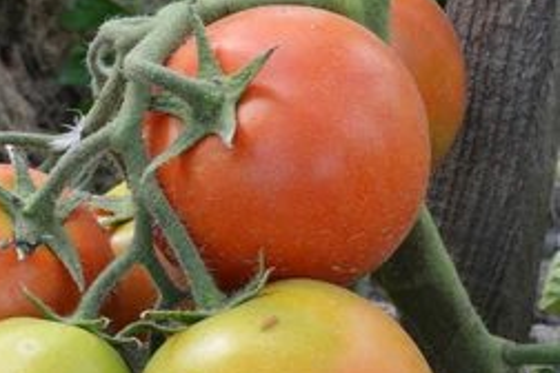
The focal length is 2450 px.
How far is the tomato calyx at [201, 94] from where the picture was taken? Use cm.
56.8 cm

